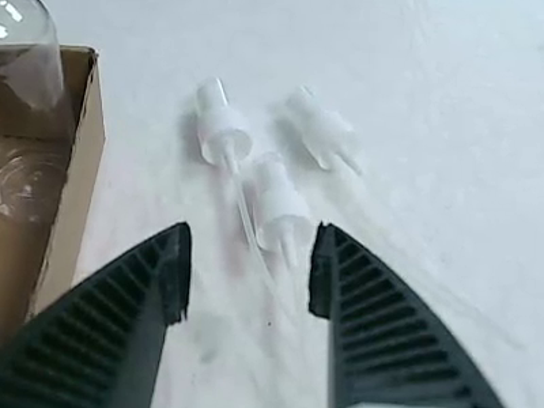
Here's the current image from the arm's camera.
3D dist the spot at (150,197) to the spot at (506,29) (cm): 25.2
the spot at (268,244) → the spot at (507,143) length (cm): 14.3
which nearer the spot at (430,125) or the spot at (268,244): spot at (268,244)
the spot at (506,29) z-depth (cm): 39.0
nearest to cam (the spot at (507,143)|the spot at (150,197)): spot at (150,197)
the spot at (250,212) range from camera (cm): 27.0
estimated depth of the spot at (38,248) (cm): 24.6
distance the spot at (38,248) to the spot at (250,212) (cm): 9.0
